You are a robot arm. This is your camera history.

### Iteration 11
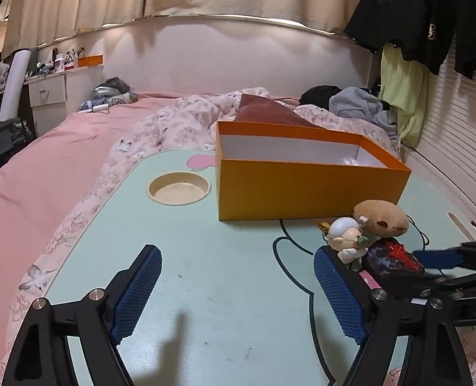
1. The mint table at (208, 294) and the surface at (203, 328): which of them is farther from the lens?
the mint table at (208, 294)

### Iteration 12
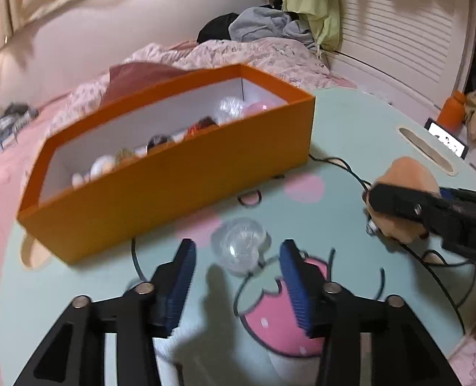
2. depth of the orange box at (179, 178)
14.2cm
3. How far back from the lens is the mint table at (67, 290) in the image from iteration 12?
12.8cm
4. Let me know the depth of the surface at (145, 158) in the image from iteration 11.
33.3cm
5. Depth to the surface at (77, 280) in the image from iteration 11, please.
13.8cm
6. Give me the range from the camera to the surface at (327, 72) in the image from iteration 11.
121.5cm
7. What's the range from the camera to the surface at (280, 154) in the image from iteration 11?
32.2cm
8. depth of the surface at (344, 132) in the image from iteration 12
23.4cm
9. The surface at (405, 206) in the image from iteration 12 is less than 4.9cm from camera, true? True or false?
false
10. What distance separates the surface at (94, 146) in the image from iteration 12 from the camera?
20.1cm
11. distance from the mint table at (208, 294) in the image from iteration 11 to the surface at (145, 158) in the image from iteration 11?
25.6cm
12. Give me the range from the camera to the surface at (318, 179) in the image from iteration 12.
18.6cm
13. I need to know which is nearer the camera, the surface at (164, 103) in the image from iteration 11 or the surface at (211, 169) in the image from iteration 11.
the surface at (211, 169) in the image from iteration 11
